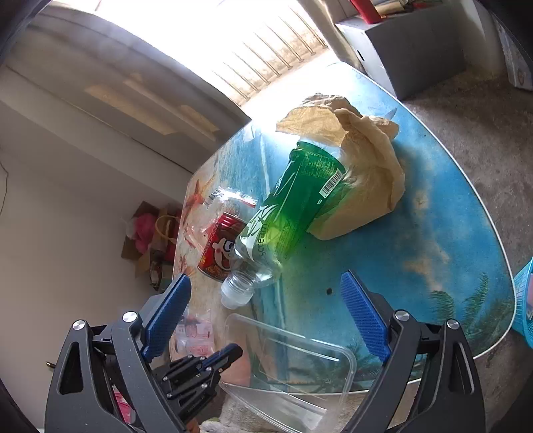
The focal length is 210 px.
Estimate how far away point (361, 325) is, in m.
0.078
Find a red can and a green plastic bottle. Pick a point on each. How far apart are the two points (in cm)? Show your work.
Red can: pixel (213, 263), depth ≈ 27.7 cm
Green plastic bottle: pixel (313, 172), depth ≈ 21.5 cm
Offset in the image plane ≈ 16.9 cm
Depth offset = 27.7 − 21.5 = 6.2 cm
Straight-line distance = √(offset in the image plane² + depth offset²) = √(16.9² + 6.2²) = 18.0 cm
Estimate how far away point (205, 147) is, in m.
1.294
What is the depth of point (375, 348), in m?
0.062
